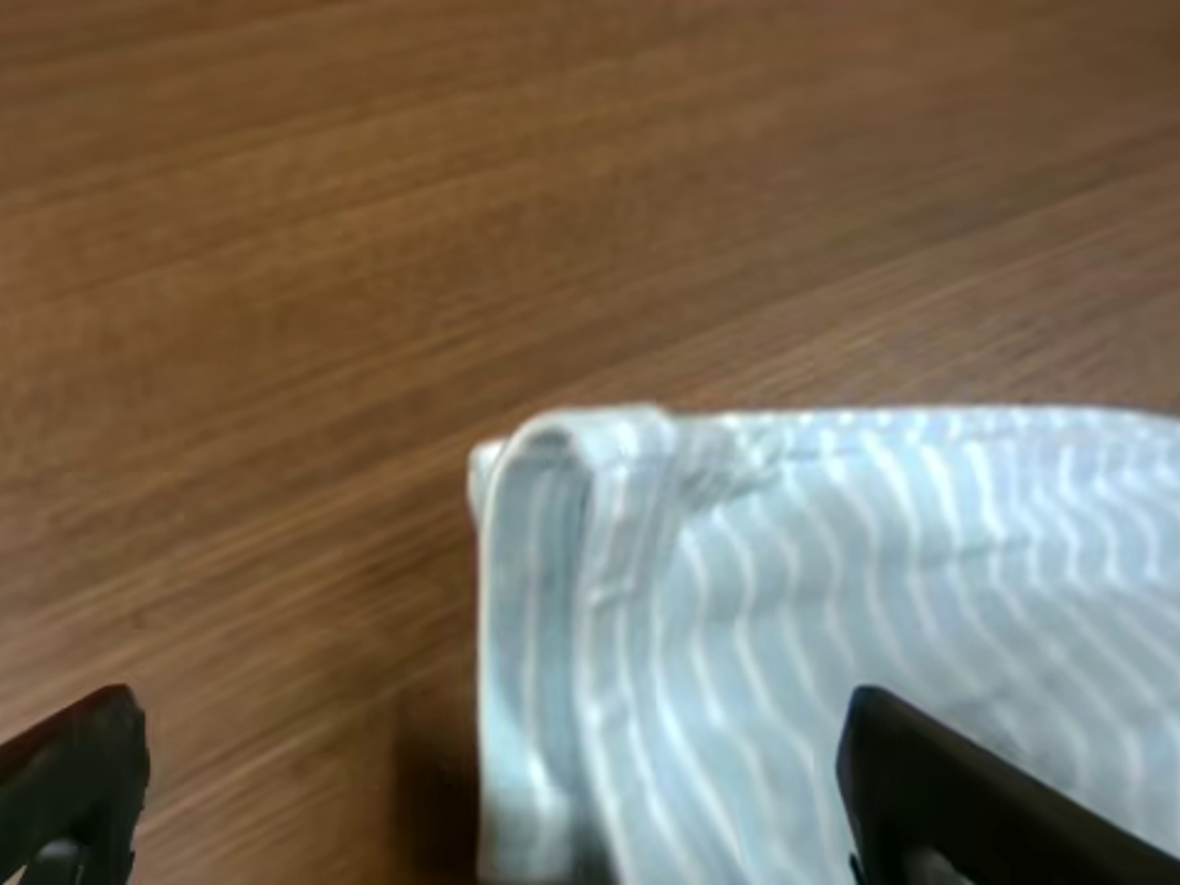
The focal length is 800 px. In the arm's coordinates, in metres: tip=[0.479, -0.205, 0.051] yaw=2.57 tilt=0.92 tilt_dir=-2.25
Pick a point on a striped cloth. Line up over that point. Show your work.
Striped cloth: at (1004, 561)
Where the gripper would land: (450, 765)
Gap right in the image ≈ 0.129 m
Gap up in the image ≈ 0.047 m
Image right, in the arm's axes = (cos(yaw), sin(yaw)) = (cos(2.57), sin(2.57)) = (-0.841, 0.541)
Image up, in the arm's axes = (-sin(yaw), cos(yaw)) = (-0.541, -0.841)
Move = gap right × image right + gap up × image up = 0.129 × (-0.841, 0.541) + 0.047 × (-0.541, -0.841) = (-0.134, 0.030) m
Target = tip + move = (0.479, -0.205) + (-0.134, 0.030) = (0.345, -0.175) m
Distance to move = √((-0.134)² + 0.030²) = 0.137 m
Lined up before moving (within 0.02 m)? 0.137 ≥ 0.02, so no
